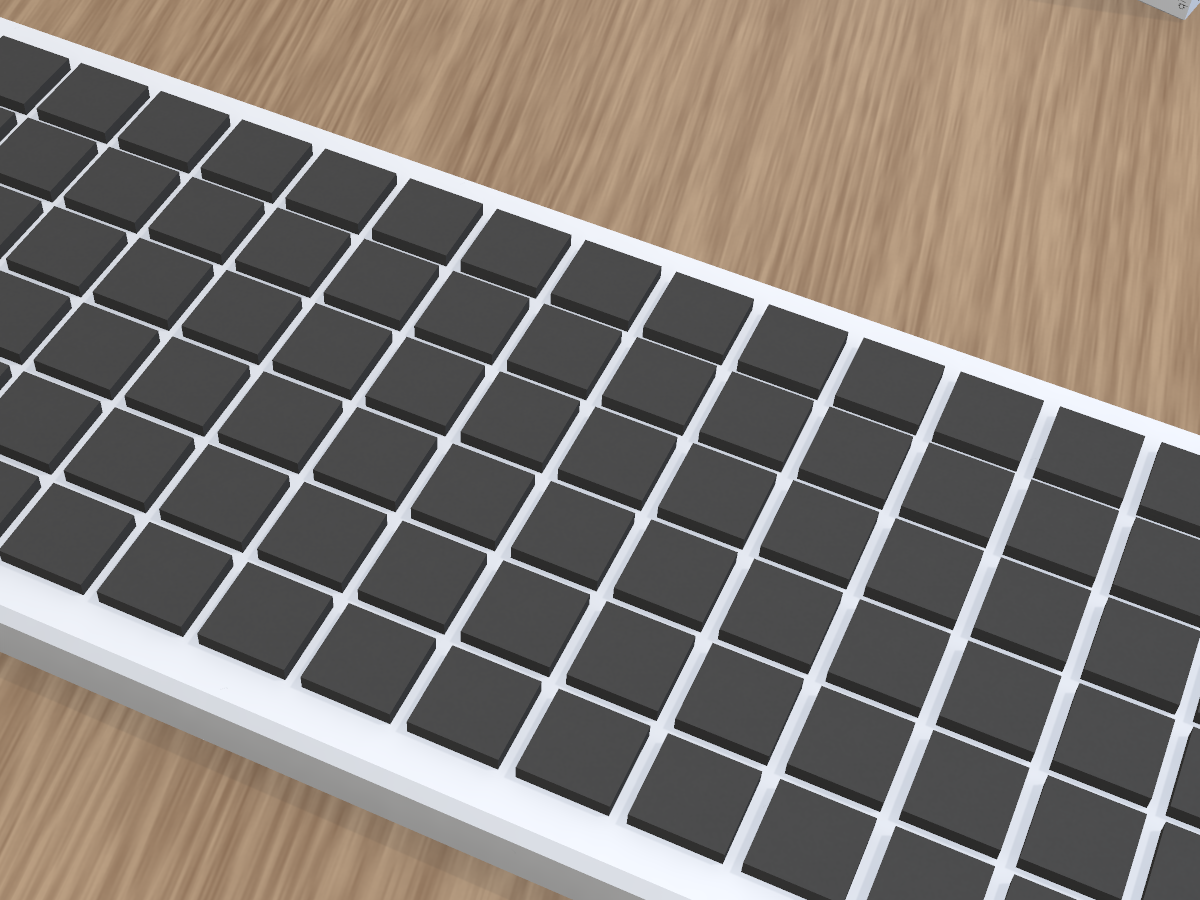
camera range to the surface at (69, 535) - 33.0 cm.
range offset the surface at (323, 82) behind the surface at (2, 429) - 8.8 cm.
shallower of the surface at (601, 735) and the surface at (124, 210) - The surface at (601, 735).
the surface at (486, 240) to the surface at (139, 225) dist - 6.7 cm.
